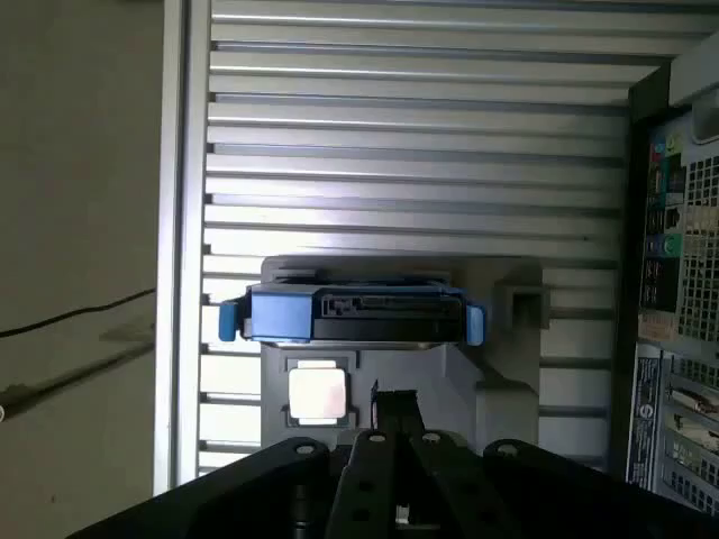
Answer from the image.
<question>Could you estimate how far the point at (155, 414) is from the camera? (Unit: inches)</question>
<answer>Close to 13.8 in.</answer>
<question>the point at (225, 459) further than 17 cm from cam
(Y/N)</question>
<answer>Y</answer>
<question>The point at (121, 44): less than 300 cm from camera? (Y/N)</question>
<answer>Y</answer>
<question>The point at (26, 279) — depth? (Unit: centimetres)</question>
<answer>Approximately 115.7 cm.</answer>
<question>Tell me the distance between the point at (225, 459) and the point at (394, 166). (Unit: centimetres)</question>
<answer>Roughly 27.0 cm in a straight line.</answer>
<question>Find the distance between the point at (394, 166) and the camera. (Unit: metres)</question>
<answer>Around 0.342 m.</answer>
